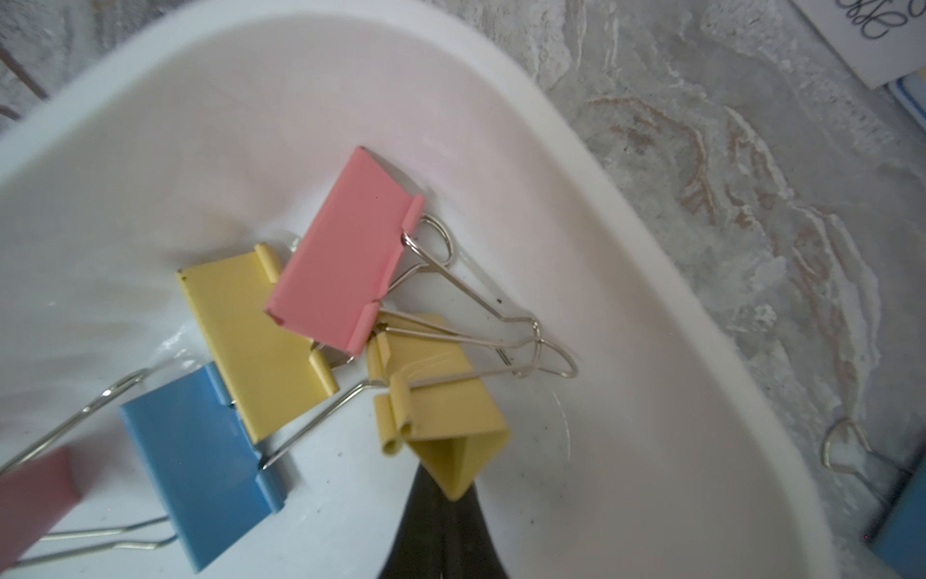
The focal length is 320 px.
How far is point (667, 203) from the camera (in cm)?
12.3
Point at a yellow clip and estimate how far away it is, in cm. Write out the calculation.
Location: (278, 377)
Edge pixels: (222, 259), (296, 417)
Span in the image = √((296 − 222)² + (417 − 259)²) = 174 px
Actual span ≈ 4.7 cm
Depth = focal length × actual span ÷ span in the image = 320 × 4.7 ÷ 174 = 8.6 cm
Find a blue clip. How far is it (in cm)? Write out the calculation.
Location: (200, 457)
Edge pixels: (168, 384), (242, 535)
Span in the image = √((242 − 168)² + (535 − 384)²) = 168 px
Actual span ≈ 4.9 cm
Depth = focal length × actual span ÷ span in the image = 320 × 4.9 ÷ 168 = 9.3 cm
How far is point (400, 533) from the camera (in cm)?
6.4
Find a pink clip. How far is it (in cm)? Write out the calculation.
Location: (333, 286)
Edge pixels: (309, 336), (392, 179)
Span in the image = √((392 − 309)² + (336 − 179)²) = 178 px
Actual span ≈ 4.8 cm
Depth = focal length × actual span ÷ span in the image = 320 × 4.8 ÷ 178 = 8.6 cm
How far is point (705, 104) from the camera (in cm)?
12.5
